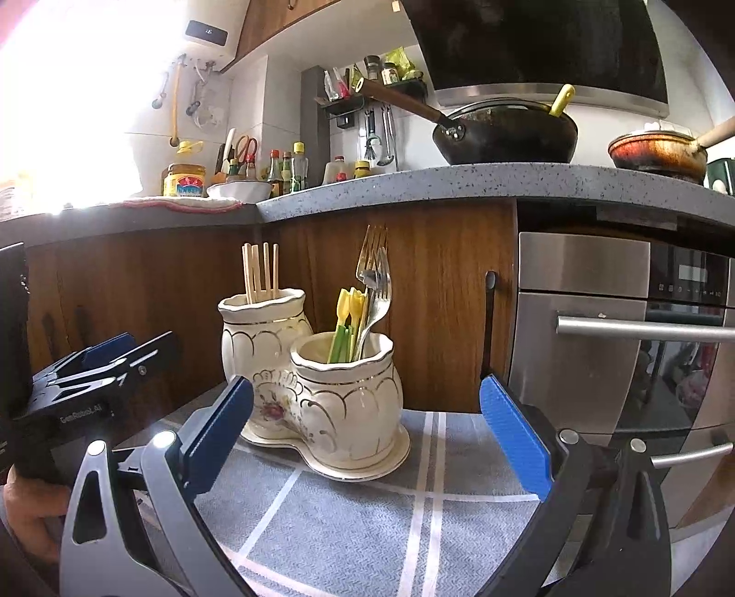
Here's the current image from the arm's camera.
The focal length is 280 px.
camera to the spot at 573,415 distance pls I'd say 305 mm.
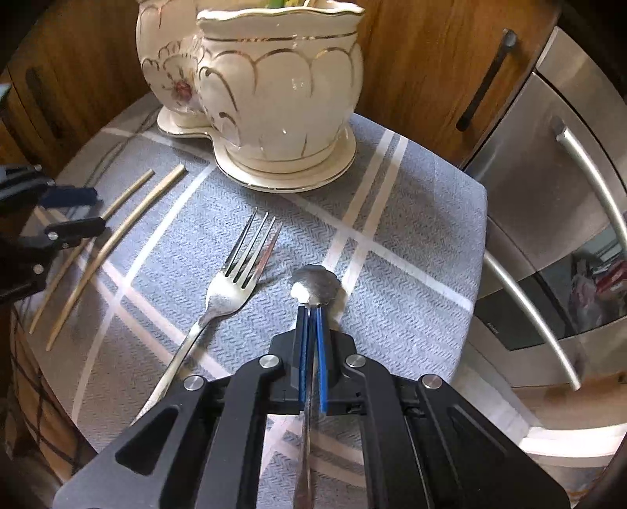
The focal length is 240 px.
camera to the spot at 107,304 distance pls I'd say 117 mm.
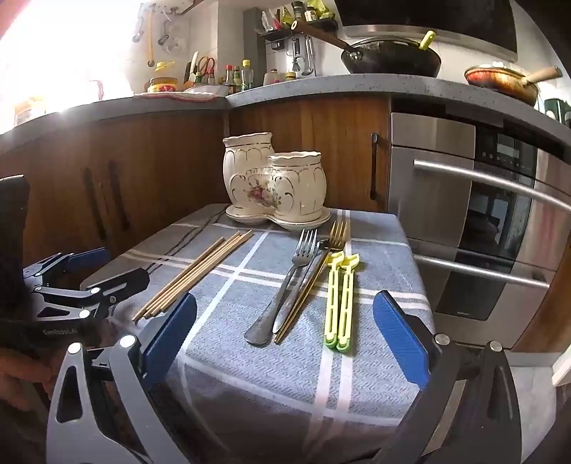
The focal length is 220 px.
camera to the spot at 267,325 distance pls I'd say 174 mm.
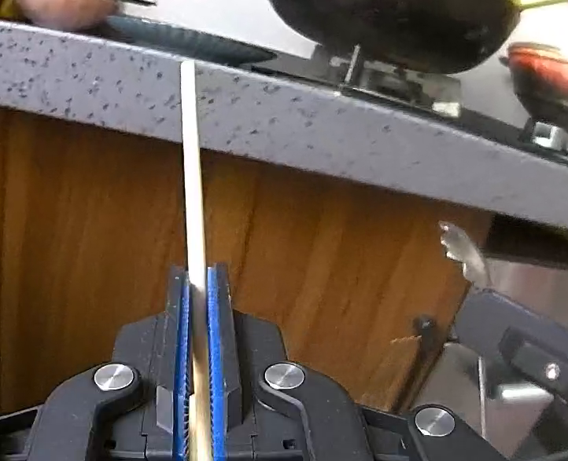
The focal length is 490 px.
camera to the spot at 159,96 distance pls I'd say 230 mm.
